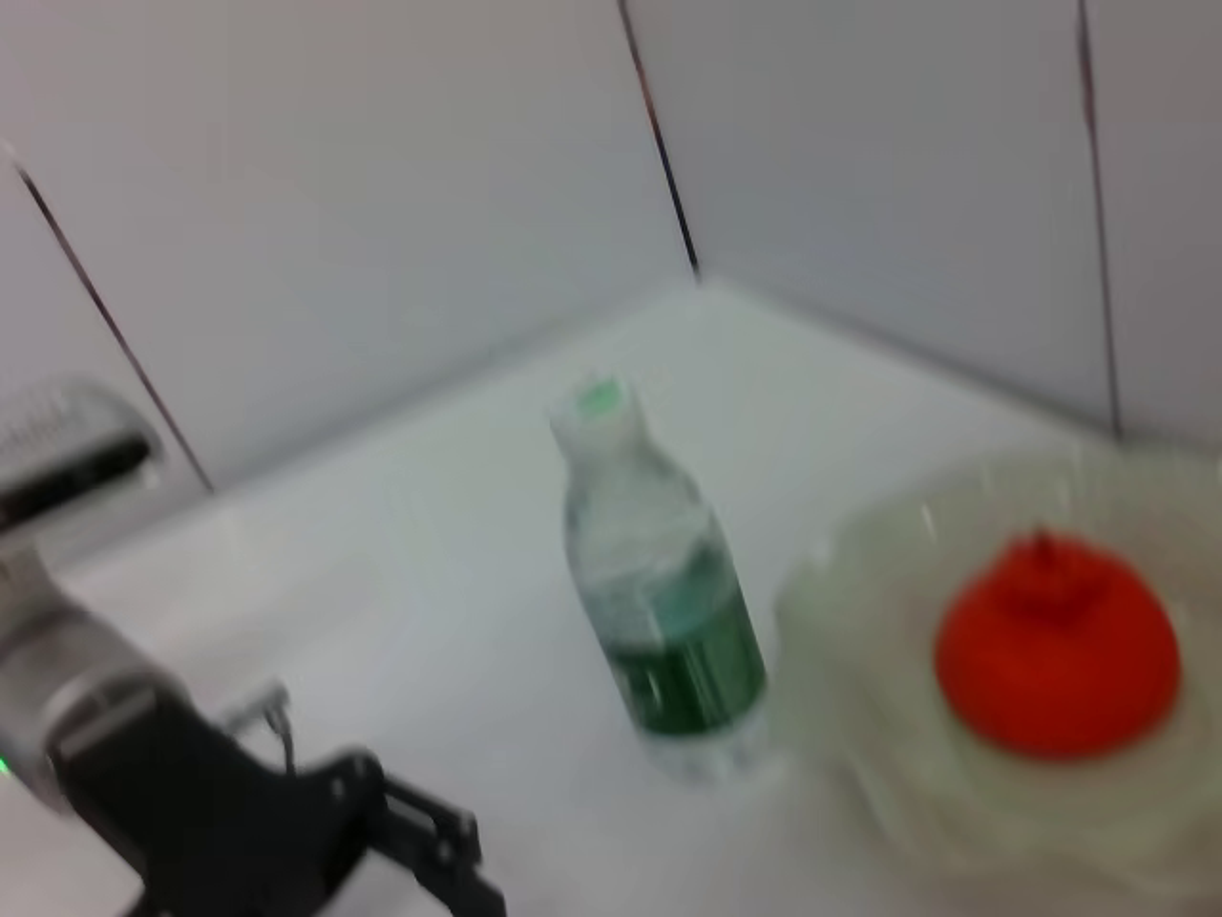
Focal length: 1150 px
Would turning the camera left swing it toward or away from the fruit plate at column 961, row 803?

Away from

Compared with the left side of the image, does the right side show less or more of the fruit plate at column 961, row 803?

More

